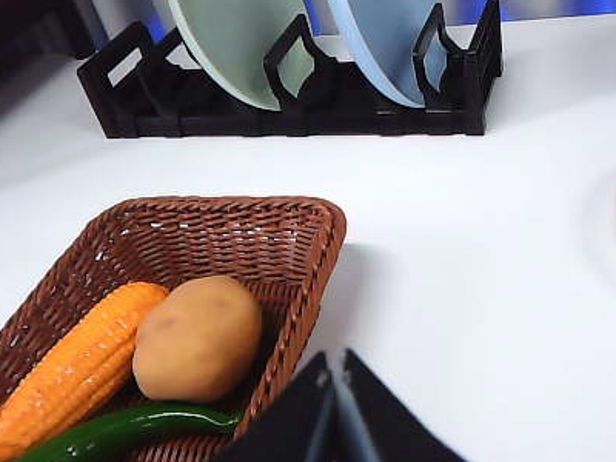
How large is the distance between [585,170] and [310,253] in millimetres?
232

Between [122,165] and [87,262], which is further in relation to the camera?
[122,165]

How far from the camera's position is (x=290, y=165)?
2.071 feet

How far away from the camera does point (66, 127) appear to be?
0.793 meters

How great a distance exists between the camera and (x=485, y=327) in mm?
433

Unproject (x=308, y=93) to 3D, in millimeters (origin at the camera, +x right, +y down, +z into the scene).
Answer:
(1, -134, 677)

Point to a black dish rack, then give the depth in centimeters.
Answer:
(354,111), 63.9 centimeters

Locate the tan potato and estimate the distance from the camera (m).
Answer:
(197,338), 0.383 m

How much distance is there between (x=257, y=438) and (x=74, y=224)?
57.8cm

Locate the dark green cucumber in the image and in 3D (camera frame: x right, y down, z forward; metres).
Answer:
(85,453), at (-0.116, 0.117, 0.369)

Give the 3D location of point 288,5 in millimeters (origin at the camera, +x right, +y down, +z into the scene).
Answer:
(-20, -233, 719)

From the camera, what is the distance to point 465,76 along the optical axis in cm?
57.4

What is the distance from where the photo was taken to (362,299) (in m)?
0.478

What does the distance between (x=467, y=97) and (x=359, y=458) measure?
1.720ft

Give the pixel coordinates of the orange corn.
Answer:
(79, 367)

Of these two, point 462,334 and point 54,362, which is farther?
point 462,334

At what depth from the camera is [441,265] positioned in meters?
0.486

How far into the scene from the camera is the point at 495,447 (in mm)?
368

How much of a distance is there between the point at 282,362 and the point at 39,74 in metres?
0.723

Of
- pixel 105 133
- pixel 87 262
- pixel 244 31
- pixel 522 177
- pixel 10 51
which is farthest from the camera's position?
pixel 10 51

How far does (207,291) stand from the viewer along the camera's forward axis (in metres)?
0.406
